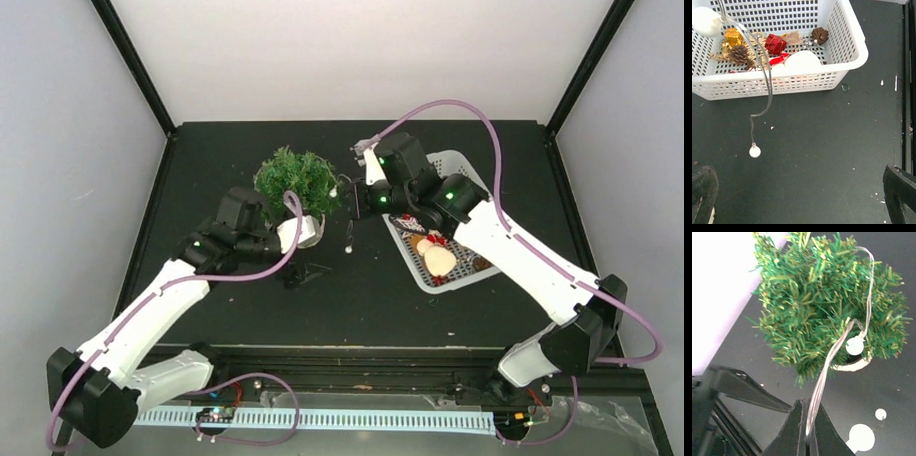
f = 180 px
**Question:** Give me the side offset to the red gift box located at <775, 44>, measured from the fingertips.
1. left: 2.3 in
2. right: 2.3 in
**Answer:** 1

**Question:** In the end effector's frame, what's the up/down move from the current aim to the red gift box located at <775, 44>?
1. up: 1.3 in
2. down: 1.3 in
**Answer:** 1

